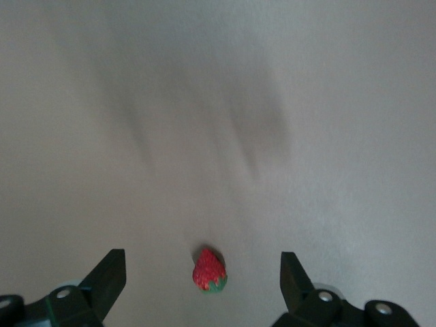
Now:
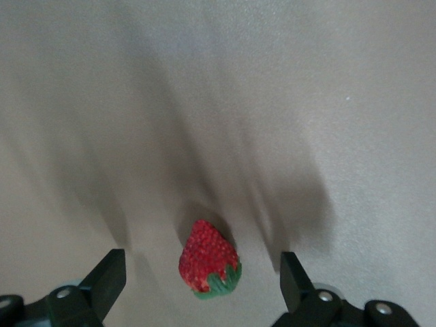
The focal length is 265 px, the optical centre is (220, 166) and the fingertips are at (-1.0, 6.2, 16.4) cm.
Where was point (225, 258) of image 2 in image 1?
[218, 272]
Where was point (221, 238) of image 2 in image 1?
[217, 260]
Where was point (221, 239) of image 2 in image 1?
[216, 261]
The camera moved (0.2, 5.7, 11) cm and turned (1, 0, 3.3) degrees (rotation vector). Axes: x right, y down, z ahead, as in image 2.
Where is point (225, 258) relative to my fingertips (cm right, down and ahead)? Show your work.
Same point in image 1: (218, 272)
Lens distortion: small, but the point shifts too little to triangulate reliably
Depth ≈ 13.9 cm
Right of the camera = (x − centre x) × depth / focal length = (225 − 220) × 13.9 / 265 = 0.3 cm
Down from the camera = (y − centre y) × depth / focal length = (258 − 166) × 13.9 / 265 = 4.8 cm
From the fingertips = (right, down, depth) − fingertips = (0.3, 4.8, 13.9) − (-1.0, 6.2, 16.4) = (1.3, -1.4, -2.5) cm
If I closed now, would that point be between the fingertips? maybe
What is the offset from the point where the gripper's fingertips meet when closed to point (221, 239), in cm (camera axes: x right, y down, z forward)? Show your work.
Same point in image 1: (216, 261)
Lens distortion: small
Without the rotation = (216, 261) rotated by (-1, 0, -3.3) degrees = (222, 266)
Shift in y = 266 − 239 = 27 px
Pixels from centre = 266 − 166 = 100 px
Depth = (focal length × move down − pixels from centre × move ahead) / shift = (265 × 5.7 − 100 × 11) / 27 = (1510.5 − 1100) / 27 = 410.5 / 27 = 15.2 cm
Right of the camera = (x − centre x) × depth / focal length = (221 − 220) × 15.2 / 265 = 0.1 cm
Down from the camera = (y − centre y) × depth / focal length = (239 − 166) × 15.2 / 265 = 4.2 cm
From the fingertips = (right, down, depth) − fingertips = (0.1, 4.2, 15.2) − (-1.0, 6.2, 16.4) = (1.1, -2.0, -1.2) cm
If I closed now, would that point be between the fingertips? no
